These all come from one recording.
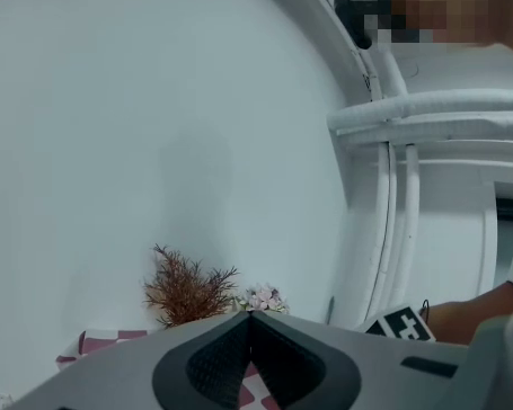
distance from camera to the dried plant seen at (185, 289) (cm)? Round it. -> 39 centimeters
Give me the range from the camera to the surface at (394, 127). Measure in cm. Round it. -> 94 centimeters
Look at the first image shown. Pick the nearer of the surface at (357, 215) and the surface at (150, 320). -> the surface at (150, 320)
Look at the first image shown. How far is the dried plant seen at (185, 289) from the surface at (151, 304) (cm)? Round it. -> 12 centimeters
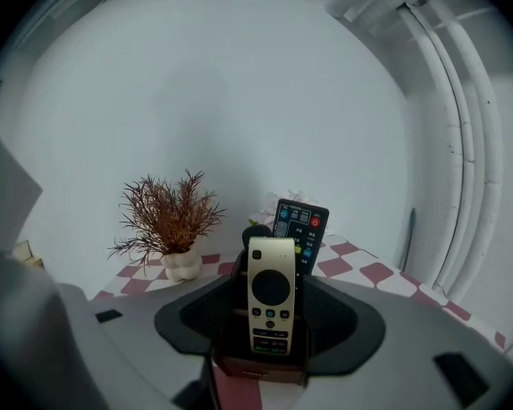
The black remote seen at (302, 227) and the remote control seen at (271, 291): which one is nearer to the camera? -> the remote control
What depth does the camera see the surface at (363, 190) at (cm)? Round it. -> 46 centimeters
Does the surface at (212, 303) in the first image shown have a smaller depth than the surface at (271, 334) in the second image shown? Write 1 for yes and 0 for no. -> 0
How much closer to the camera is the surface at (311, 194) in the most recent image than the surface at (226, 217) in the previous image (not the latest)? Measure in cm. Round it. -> 14 centimeters
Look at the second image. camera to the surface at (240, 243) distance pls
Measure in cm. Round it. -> 42 centimeters
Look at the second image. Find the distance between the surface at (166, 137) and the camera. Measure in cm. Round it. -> 34 centimeters
